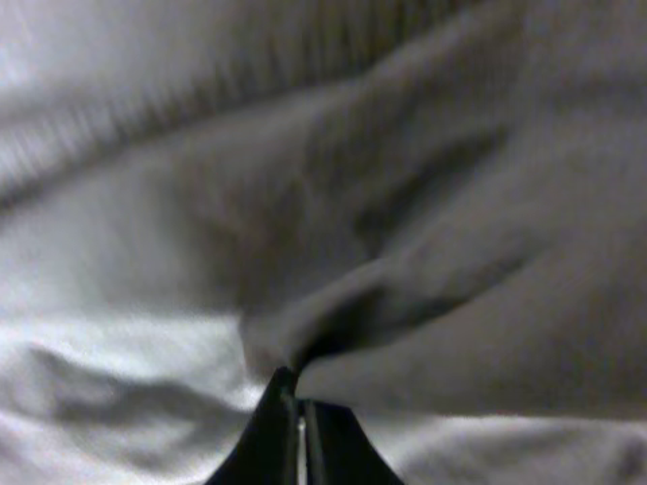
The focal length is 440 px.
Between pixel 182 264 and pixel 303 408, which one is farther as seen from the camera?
pixel 182 264

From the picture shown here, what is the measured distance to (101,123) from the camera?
0.120 metres

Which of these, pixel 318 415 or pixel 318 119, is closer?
pixel 318 415

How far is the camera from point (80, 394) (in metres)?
0.147

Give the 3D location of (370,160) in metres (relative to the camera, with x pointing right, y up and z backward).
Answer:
(0.013, 0.023, -0.125)

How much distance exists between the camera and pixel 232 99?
0.120 meters

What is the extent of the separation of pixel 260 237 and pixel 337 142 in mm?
36

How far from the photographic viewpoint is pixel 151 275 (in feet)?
0.437

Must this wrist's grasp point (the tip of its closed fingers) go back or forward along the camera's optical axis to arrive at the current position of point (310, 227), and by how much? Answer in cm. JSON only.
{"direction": "forward", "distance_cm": 3.4}

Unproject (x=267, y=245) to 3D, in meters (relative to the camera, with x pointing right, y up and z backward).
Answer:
(-0.017, -0.001, -0.131)

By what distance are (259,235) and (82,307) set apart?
6.3 centimetres

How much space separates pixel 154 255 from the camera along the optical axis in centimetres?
13.2

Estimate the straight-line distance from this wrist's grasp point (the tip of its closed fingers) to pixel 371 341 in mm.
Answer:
46

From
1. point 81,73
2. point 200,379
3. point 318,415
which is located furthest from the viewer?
point 200,379

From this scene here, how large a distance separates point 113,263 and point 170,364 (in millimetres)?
38

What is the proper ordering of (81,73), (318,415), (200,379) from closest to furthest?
1. (318,415)
2. (81,73)
3. (200,379)

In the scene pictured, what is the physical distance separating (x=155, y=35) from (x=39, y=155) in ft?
0.168

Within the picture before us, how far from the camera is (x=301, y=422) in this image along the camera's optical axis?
0.246ft

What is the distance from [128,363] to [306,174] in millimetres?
86

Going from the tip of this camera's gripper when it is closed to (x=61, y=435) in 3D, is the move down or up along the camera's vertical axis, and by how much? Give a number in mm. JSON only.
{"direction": "down", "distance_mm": 36}

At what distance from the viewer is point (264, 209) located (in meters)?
0.127

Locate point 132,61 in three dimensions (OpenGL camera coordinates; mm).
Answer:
(-51, 48, -113)

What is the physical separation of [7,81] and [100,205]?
4.2 cm

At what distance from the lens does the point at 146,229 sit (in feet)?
0.426

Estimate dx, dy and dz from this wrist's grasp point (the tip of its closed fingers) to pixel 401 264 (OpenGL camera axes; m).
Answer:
(0.028, 0.028, -0.036)

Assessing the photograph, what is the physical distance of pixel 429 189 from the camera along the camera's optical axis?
13.0 centimetres
